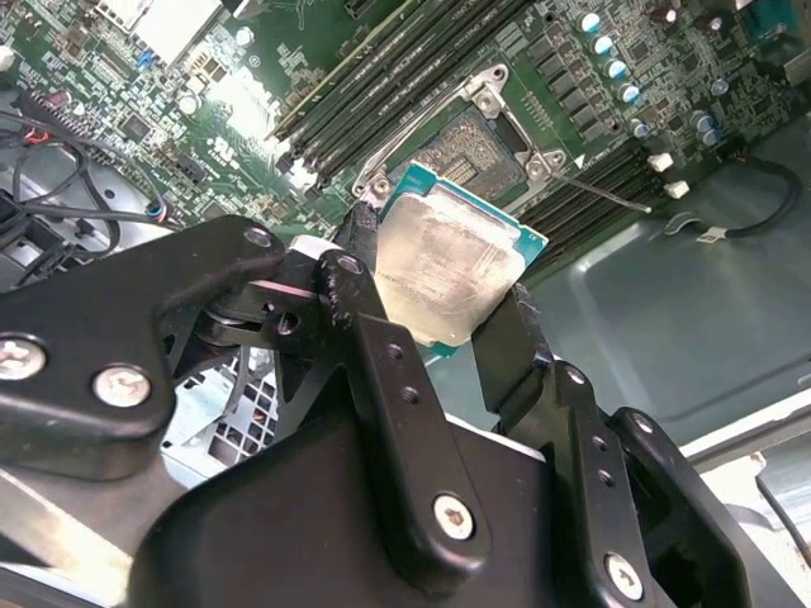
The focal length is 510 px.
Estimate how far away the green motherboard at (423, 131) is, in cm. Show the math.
Real span ~ 36.6 cm
Opposite edges: (81, 131), (773, 131)
Span in the image = 773 - 81 = 692 px
Distance from the camera = focal length * real span / span in the image = 510 * 36.6 / 692 = 27.0 cm
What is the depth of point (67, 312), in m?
0.067
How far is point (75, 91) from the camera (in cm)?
25.3
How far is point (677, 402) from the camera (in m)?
0.204
